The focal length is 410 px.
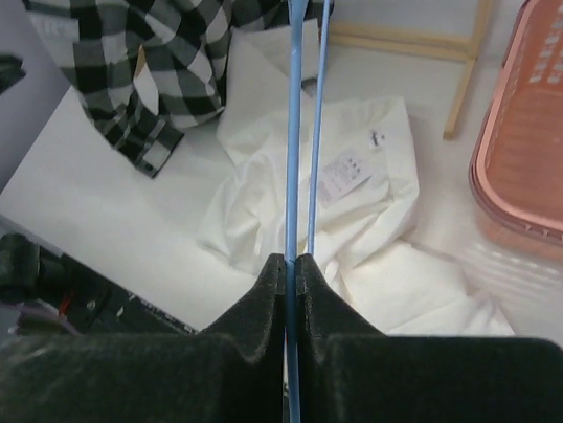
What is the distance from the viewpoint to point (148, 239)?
0.68 metres

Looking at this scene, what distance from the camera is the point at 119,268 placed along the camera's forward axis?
2.222 ft

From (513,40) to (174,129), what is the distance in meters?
0.53

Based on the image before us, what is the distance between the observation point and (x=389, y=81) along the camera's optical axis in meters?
0.64

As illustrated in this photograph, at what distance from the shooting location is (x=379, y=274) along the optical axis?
50.4 centimetres

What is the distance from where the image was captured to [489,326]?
0.47 metres

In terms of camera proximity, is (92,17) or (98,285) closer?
(92,17)

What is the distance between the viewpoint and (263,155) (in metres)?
0.56

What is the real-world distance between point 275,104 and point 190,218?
0.23 meters

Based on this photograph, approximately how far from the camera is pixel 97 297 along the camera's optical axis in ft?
2.16

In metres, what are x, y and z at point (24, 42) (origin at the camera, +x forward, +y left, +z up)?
(0.793, 0.489, 0.322)

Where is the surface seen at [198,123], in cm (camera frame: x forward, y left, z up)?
(65.6, 13.1, 14.0)

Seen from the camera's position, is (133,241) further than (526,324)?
Yes

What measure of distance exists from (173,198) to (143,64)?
0.30 m

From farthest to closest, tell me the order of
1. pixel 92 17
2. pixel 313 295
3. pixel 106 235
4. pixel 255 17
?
pixel 106 235, pixel 255 17, pixel 92 17, pixel 313 295

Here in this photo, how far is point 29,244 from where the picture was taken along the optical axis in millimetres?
603

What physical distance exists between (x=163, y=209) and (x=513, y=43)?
0.54m
